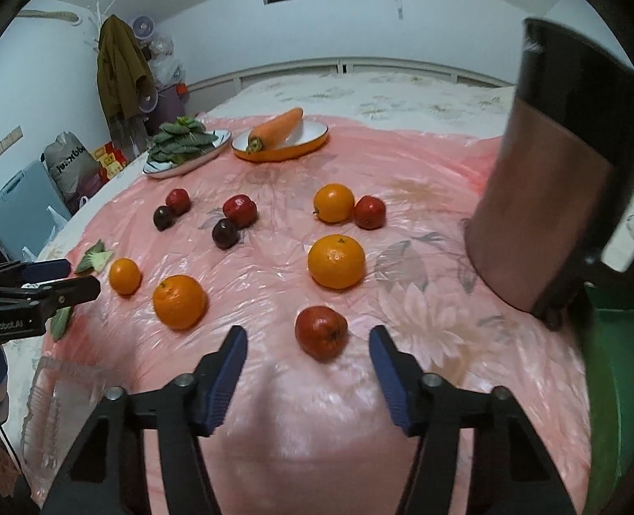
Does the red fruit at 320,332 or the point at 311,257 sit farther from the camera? The more distant is the point at 311,257.
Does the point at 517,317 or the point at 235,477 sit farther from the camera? The more distant is the point at 517,317.
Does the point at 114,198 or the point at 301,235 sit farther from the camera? The more distant is the point at 114,198.
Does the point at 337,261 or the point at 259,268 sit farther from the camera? The more distant is the point at 259,268.
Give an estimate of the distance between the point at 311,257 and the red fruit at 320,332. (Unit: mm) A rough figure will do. My estimate is 66 mm.
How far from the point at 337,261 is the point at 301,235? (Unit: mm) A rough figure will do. The distance is about 67 mm.
